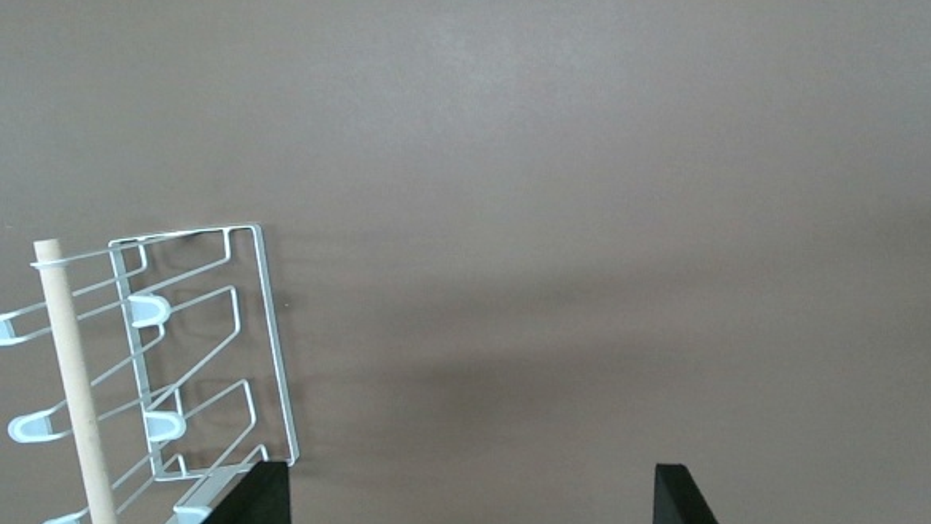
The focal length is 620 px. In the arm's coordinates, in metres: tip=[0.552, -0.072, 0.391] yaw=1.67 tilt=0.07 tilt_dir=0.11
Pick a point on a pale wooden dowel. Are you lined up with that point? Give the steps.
Pale wooden dowel: at (48, 249)
Where the gripper would land: (502, 240)
Gap right in the picture ≈ -0.269 m
Gap up in the picture ≈ 0.030 m
Picture right, in the arm's axes = (cos(yaw), sin(yaw)) = (cos(1.67), sin(1.67)) = (-0.099, 0.995)
Picture up, in the arm's axes = (-sin(yaw), cos(yaw)) = (-0.995, -0.099)
Move = gap right × picture right + gap up × picture up = -0.269 × (-0.099, 0.995) + 0.030 × (-0.995, -0.099) = (-0.003, -0.271) m
Goal = tip + move = (0.552, -0.072) + (-0.003, -0.271) = (0.549, -0.343) m
Length of the move = √((-0.003)² + (-0.271)²) = 0.271 m
Lined up (within 0.02 m)? 0.271 ≥ 0.02, so no
